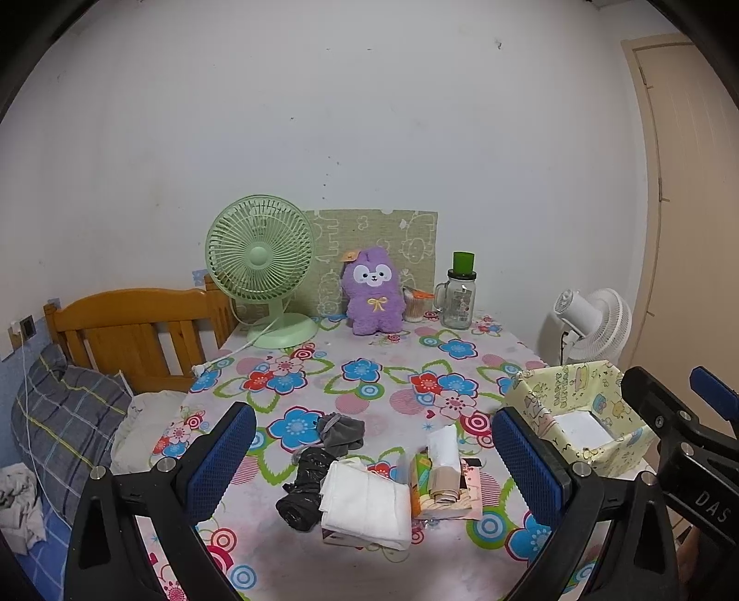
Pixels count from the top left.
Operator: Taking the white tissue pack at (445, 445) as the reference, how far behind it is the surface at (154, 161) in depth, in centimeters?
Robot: 25.7 cm
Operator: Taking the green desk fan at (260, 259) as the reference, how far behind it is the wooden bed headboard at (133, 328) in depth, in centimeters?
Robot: 18.6 cm
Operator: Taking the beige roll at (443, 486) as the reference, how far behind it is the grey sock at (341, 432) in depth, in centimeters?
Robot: 10.0 cm
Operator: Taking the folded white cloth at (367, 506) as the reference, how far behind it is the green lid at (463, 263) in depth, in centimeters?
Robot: 42.9 cm
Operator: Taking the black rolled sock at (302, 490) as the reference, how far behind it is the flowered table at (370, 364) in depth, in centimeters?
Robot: 28.9 cm
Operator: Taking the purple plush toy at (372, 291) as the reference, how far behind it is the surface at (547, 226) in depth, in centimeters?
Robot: 10.6 cm
